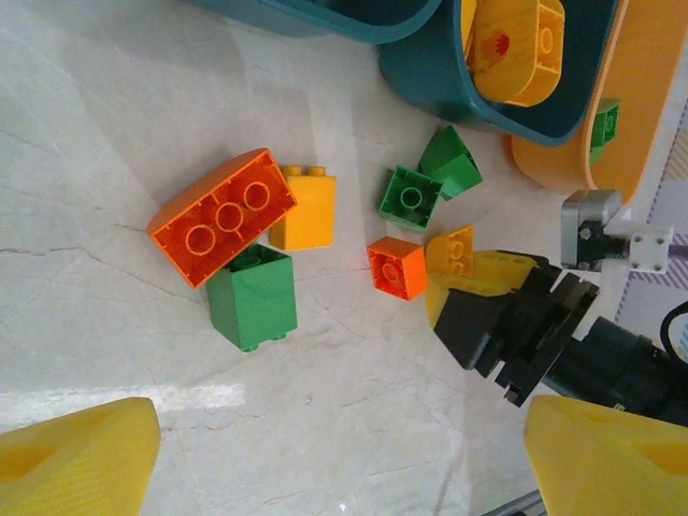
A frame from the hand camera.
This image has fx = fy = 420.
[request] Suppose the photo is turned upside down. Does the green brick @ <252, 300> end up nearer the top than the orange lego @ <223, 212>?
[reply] Yes
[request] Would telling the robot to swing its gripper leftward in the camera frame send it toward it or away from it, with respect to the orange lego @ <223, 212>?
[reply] Toward it
